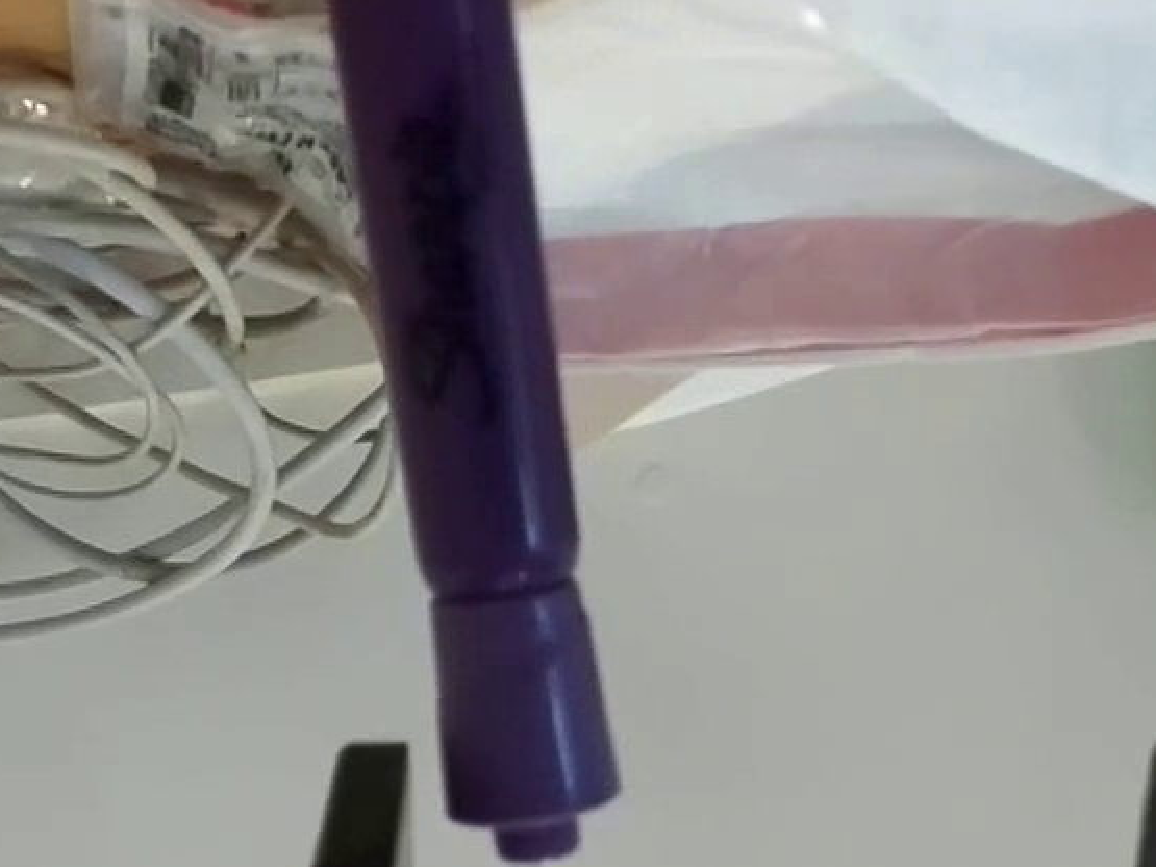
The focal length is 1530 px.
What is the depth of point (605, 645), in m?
0.527
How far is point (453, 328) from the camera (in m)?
0.142
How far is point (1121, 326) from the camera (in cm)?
32.2
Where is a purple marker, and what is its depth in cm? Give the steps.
Position in the image: (388, 13)
Endpoints: (386, 368), (553, 343)
Apparent span = √((553 − 386)² + (368 − 343)²) = 169 px
Actual span ≈ 1.6 cm
Depth = focal length × actual span ÷ apparent span = 1530 × 1.6 ÷ 169 = 14.5 cm
